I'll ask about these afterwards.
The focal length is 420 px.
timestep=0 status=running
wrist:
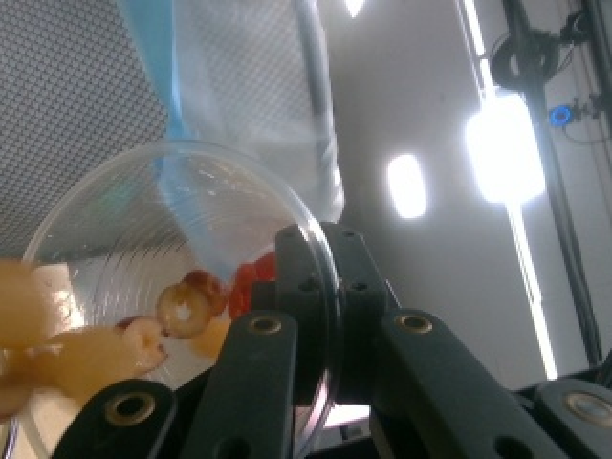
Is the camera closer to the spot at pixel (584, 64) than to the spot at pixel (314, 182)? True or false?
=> false
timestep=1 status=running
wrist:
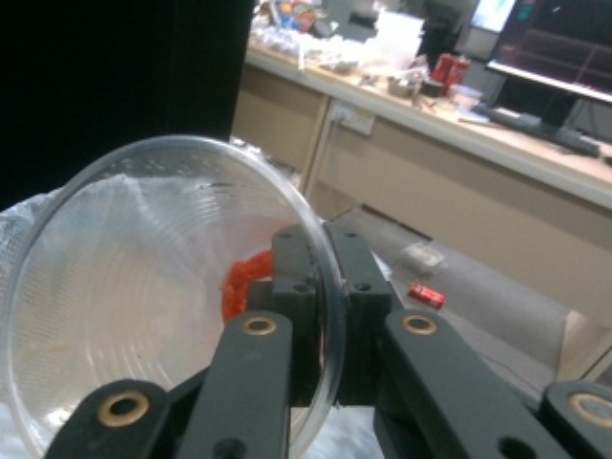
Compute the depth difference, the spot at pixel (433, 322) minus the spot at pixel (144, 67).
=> -36.2 in
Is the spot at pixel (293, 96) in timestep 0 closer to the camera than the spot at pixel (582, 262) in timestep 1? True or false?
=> true
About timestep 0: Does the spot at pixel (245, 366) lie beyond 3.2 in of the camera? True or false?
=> false
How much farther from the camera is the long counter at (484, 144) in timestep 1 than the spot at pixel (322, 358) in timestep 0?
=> 49.4 in
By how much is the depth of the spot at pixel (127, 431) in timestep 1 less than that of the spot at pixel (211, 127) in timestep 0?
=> 4.8 in
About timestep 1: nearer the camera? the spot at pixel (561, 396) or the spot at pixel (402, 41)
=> the spot at pixel (561, 396)
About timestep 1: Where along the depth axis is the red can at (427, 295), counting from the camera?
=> 69.6 in
